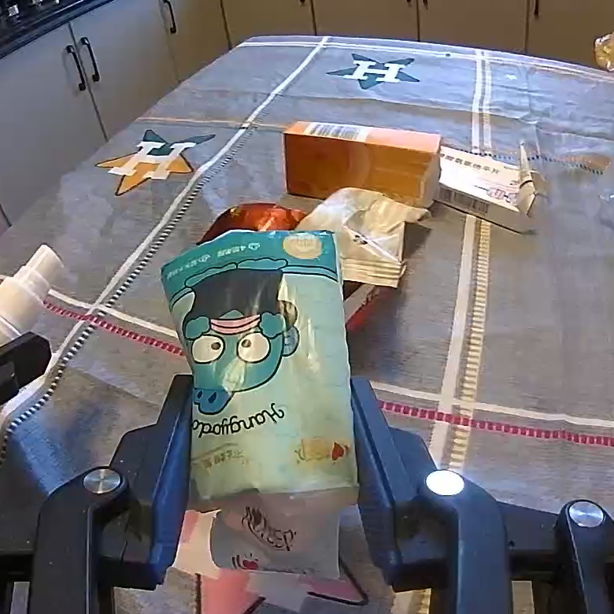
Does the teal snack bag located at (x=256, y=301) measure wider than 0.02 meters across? yep
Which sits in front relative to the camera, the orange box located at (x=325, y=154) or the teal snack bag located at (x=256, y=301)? teal snack bag
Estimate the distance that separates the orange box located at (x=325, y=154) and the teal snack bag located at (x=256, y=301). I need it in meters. 0.218
